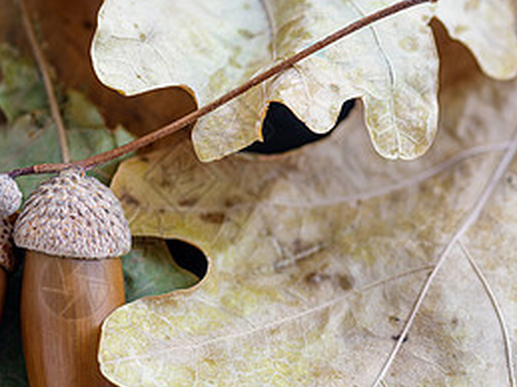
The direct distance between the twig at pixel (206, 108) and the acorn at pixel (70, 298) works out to 1.2 inches.
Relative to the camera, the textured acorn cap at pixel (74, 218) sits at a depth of 6.2 inches.
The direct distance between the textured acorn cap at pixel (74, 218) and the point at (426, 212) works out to 2.1 inches.
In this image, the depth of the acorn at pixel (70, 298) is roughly 6.2 inches.
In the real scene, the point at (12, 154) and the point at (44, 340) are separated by 1.3 inches, point to point.
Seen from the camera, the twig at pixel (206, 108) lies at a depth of 6.2 inches.
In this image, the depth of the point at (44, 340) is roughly 6.2 inches.
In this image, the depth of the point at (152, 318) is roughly 6.2 inches.
